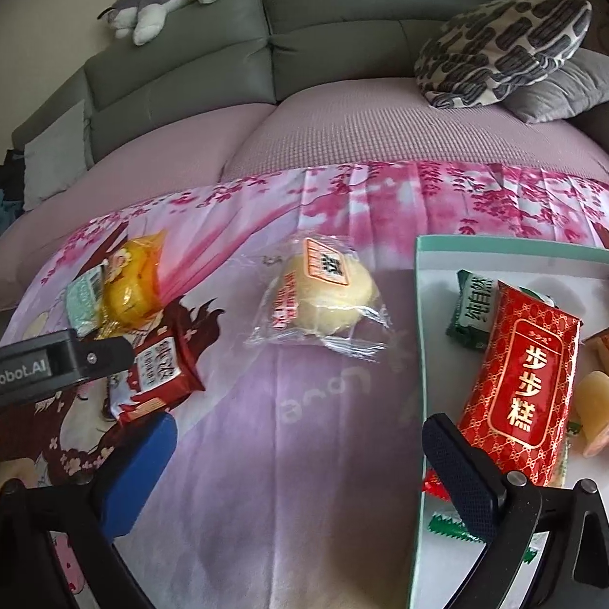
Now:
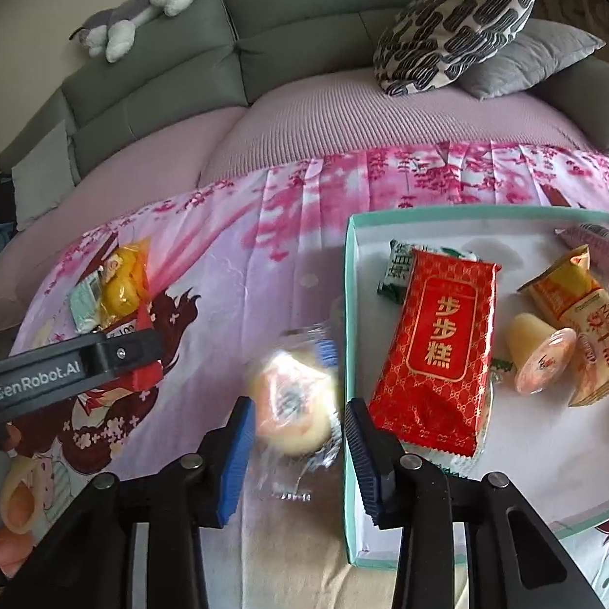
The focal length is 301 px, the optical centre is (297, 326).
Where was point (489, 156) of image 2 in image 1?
[542, 185]
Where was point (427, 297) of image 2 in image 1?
[516, 344]
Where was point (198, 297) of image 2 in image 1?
[220, 312]
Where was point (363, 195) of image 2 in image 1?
[420, 212]
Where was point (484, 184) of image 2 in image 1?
[542, 216]
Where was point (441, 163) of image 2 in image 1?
[496, 187]
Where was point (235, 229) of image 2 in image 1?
[268, 234]
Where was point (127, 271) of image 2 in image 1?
[136, 270]
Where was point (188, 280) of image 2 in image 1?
[209, 289]
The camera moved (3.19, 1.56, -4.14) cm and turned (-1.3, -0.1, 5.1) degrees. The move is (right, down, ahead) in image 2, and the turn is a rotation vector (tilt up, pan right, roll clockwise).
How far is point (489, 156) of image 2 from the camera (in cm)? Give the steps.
Match in image 1: (542, 185)
Lens distortion: too large to triangulate
Depth ~ 26.5 cm
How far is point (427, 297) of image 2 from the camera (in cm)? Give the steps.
Match in image 1: (516, 344)
Lens distortion: too large to triangulate
Depth ~ 15.7 cm
